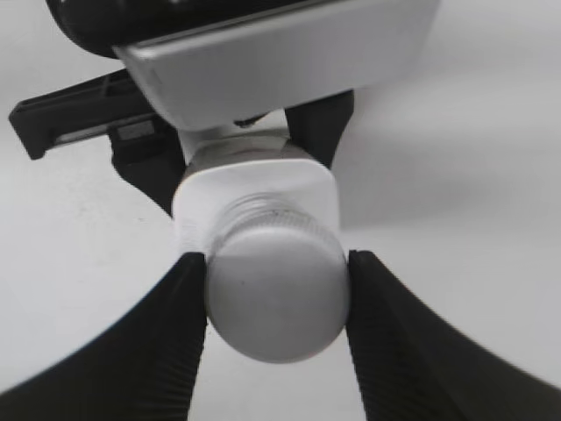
Could you work out the distance between the white cap at (276, 294) and the spot at pixel (369, 157) (centimetres)?
14.9 centimeters

Estimate the camera's range to the white cap at (276, 294). [centimetres]
11.0 centimeters

Next: the spot at pixel (6, 173) or the spot at pixel (207, 75), which is closer to the camera?
the spot at pixel (207, 75)

